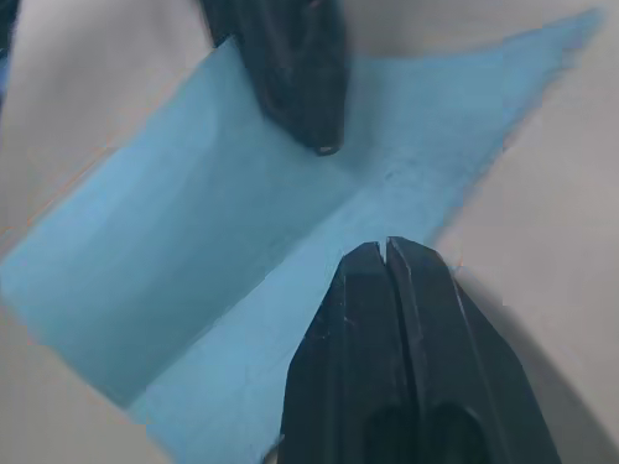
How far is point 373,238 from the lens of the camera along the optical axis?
108 millimetres

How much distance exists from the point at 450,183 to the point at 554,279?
0.094 feet

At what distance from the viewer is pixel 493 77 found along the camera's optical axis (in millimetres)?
114

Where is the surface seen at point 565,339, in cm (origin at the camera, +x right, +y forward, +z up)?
(4.7, 8.6, -2.0)

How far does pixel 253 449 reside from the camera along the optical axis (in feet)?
0.316

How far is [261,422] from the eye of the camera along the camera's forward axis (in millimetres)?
98

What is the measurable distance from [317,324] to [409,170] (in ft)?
0.172

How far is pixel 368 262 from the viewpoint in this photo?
0.267 feet

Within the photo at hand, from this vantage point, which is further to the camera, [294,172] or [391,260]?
[294,172]

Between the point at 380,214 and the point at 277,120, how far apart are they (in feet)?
0.115

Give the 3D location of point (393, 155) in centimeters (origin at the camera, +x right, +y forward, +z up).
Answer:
(2.0, 11.4, 1.8)

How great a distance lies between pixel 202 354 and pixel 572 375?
7.6cm

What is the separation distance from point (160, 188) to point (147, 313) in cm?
3.3

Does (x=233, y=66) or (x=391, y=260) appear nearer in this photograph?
(x=391, y=260)

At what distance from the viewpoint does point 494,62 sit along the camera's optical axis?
115mm

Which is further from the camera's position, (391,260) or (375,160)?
(375,160)

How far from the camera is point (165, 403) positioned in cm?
11.2

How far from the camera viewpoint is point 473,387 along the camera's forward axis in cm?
6.0

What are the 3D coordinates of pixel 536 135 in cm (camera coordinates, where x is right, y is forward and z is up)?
(5.1, 10.4, 2.2)

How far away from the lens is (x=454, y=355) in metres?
0.063
